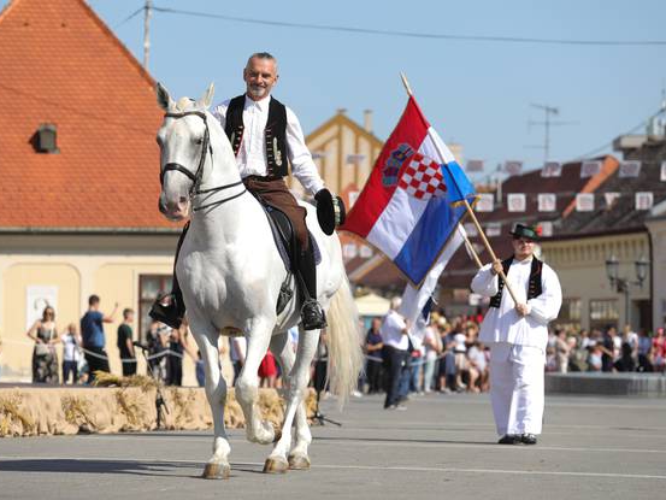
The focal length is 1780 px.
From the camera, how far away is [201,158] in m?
12.1

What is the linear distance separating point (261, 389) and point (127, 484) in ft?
32.7

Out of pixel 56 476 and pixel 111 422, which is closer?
pixel 56 476

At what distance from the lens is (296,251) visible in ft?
43.0

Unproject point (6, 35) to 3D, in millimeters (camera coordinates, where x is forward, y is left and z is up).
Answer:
(55797, 10223, 6715)

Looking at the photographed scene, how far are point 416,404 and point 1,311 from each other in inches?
814

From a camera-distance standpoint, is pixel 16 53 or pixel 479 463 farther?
pixel 16 53

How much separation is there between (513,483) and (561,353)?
133 feet

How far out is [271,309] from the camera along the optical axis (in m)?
12.4

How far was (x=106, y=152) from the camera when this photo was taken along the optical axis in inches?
2103

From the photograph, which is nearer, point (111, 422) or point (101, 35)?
point (111, 422)

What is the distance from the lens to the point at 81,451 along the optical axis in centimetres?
1536

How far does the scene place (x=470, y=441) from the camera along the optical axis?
18136mm

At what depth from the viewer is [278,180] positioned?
13427 mm

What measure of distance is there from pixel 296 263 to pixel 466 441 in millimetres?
5555

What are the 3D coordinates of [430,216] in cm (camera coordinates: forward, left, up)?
(2135, -117, 40)

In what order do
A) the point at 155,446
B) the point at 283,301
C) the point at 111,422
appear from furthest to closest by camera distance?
the point at 111,422 → the point at 155,446 → the point at 283,301

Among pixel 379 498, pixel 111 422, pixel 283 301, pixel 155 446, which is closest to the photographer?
pixel 379 498

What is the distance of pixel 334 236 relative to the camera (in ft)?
47.5

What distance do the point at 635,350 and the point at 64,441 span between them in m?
37.2

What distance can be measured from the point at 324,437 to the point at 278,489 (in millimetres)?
7552

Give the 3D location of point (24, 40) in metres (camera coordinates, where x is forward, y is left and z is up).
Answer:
(55.65, 9.63, 6.55)

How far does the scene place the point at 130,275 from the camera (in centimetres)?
5230
